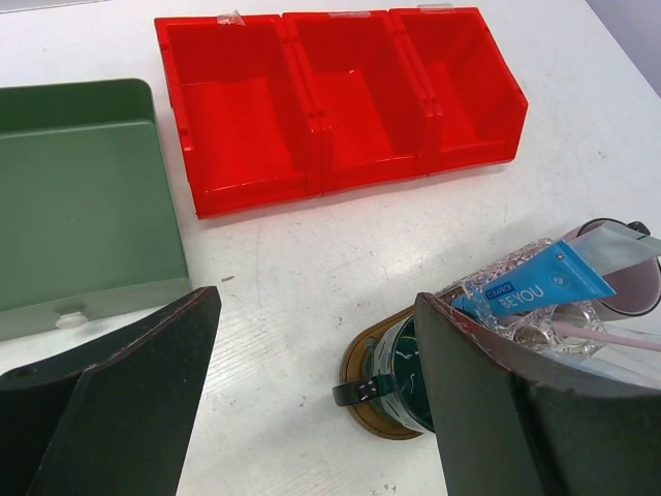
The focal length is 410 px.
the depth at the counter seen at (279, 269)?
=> around 39.3 cm
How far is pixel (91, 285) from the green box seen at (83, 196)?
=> around 8.6 cm
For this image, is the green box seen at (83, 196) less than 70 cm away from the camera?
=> yep
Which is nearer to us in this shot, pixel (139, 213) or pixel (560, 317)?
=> pixel (560, 317)
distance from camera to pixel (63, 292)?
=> around 34.2 cm
